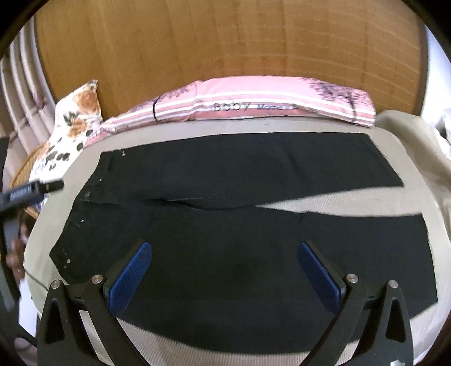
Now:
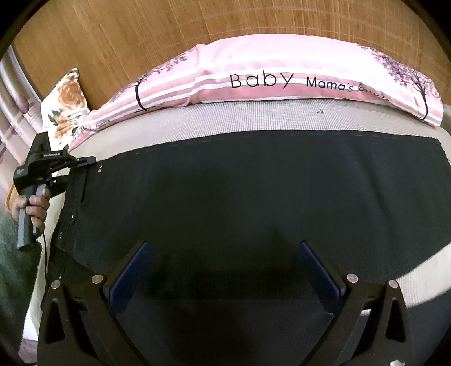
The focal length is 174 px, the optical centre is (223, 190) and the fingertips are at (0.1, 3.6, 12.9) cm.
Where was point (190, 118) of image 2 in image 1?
[188, 128]
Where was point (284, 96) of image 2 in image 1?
[245, 116]
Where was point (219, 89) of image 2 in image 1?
[207, 111]
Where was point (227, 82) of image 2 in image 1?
[212, 107]
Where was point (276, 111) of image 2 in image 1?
[240, 125]
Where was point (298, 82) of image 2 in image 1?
[253, 107]
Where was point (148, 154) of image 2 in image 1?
[160, 147]
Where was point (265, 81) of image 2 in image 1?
[234, 107]
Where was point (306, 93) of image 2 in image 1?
[258, 114]
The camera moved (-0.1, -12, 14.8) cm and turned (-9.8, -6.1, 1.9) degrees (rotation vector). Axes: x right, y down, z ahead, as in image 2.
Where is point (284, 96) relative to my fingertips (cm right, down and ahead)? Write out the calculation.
In image 1: (245, 116)
Lens distortion: too large to triangulate
Depth ~ 22.5 cm
Right of the camera ~ 9.3 cm
Down from the camera ~ -14.5 cm
From the fingertips = (right, down, depth) - fingertips = (9.3, -14.5, 22.5) - (0.1, 3.6, 12.9) = (9.2, -18.1, 9.6) cm
Between the fingers? no
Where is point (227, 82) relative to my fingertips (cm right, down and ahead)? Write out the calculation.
In image 1: (212, 107)
Lens distortion: too large to triangulate
Depth ~ 22.5 cm
Right of the camera ~ 0.6 cm
Down from the camera ~ -16.4 cm
From the fingertips = (right, down, depth) - fingertips = (0.6, -16.4, 22.5) - (0.1, 3.6, 12.9) = (0.5, -20.0, 9.6) cm
Between the fingers? no
